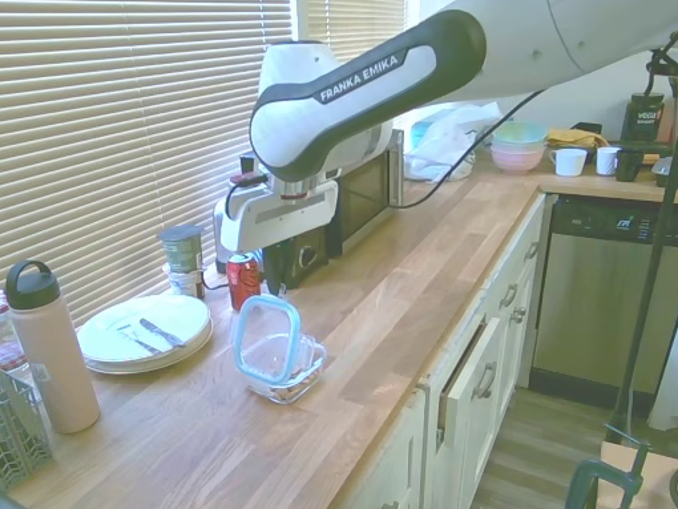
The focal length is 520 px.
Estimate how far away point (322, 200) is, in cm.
76.1
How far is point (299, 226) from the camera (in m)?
0.742
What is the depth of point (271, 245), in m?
0.726
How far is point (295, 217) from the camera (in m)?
0.727
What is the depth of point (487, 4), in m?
0.409
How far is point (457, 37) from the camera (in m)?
0.410
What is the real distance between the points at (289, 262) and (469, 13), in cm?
43.0
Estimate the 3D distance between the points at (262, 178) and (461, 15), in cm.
32.1
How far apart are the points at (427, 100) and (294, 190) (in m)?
0.257
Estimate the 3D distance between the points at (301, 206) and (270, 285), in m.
0.128
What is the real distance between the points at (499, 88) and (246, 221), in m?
0.331
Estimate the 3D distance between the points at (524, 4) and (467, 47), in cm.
5.0
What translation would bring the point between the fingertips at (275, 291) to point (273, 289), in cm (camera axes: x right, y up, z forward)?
-0.3, 0.4, -1.4
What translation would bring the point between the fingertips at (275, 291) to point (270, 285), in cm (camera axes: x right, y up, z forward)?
-0.7, 1.0, -1.4
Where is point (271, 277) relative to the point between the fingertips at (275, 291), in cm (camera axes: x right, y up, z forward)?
-0.4, 2.2, -2.7
